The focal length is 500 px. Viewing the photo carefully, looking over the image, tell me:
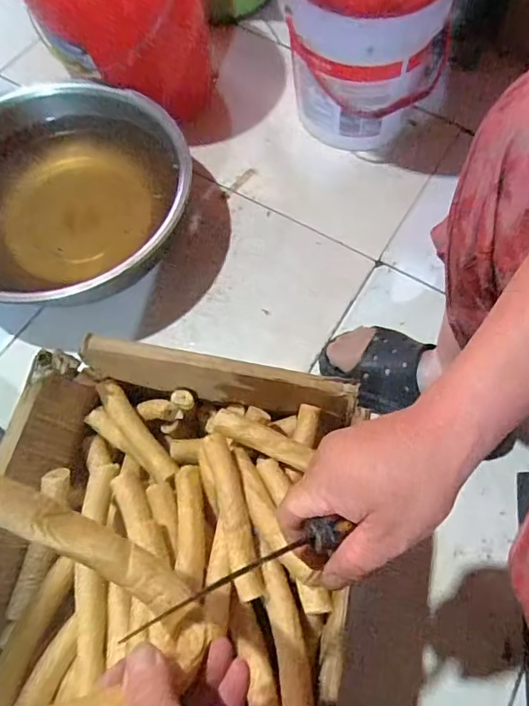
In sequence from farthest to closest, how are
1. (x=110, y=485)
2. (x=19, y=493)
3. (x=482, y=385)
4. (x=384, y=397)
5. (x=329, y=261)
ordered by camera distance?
(x=329, y=261), (x=384, y=397), (x=110, y=485), (x=19, y=493), (x=482, y=385)

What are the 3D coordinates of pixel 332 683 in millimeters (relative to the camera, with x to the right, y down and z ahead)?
(55, 251, 377)

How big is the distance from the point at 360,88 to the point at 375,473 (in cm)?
66.9

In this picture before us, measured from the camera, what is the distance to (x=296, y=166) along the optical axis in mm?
857

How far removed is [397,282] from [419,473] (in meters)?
0.534

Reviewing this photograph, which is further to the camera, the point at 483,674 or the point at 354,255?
the point at 354,255

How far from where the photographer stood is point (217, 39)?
93.2cm

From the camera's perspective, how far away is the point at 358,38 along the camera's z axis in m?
0.684

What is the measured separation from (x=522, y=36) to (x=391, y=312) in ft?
2.019

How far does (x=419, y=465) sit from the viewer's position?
0.262m

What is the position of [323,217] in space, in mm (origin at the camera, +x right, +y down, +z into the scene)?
(103, -225, 812)

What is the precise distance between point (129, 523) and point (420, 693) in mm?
397

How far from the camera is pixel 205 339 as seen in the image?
2.448ft

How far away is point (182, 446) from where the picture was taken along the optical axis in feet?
1.656

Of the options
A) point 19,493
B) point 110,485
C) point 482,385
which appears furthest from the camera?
point 110,485

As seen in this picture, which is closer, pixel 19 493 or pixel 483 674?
pixel 19 493

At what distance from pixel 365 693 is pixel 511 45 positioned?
3.567 feet

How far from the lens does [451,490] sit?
25.9cm

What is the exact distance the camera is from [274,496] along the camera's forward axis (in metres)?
0.443

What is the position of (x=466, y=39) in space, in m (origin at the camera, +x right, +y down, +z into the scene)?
(0.385, -0.593, 0.887)

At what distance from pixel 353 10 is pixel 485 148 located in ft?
1.352

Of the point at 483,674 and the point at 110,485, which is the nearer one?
the point at 110,485

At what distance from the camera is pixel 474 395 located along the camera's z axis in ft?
0.834
